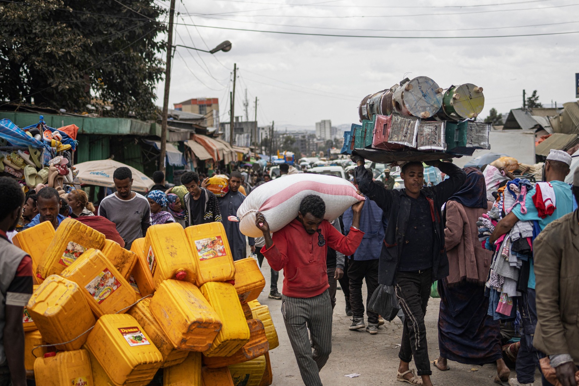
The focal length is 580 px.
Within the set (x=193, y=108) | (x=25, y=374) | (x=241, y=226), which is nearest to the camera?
(x=25, y=374)

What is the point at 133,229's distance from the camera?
6695 millimetres

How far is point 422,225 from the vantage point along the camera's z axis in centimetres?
480

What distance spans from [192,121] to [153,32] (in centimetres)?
981

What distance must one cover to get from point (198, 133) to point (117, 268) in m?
23.2

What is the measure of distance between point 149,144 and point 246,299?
653 inches

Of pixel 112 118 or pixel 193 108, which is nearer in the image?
pixel 112 118

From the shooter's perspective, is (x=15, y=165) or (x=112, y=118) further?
(x=112, y=118)

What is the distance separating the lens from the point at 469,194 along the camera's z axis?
532cm

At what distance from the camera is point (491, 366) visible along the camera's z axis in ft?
18.1

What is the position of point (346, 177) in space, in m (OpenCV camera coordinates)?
(2.68, -0.72, 27.31)

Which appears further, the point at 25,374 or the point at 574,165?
the point at 574,165

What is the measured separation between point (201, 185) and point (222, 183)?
811 mm

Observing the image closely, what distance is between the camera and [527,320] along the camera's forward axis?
14.6ft

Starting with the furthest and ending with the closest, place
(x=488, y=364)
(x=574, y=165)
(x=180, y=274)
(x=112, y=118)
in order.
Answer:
(x=112, y=118)
(x=574, y=165)
(x=488, y=364)
(x=180, y=274)

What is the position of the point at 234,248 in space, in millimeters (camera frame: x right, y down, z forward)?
(-770, 780, 8097)

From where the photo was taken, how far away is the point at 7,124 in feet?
26.5

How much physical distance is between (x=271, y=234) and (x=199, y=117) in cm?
2884

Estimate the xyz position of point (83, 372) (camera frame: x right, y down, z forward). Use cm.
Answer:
(-128, 112, 357)

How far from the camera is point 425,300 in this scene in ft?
16.2

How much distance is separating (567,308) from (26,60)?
17.3 meters

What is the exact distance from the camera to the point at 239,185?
28.3 feet

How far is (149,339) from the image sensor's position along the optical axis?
3586 millimetres
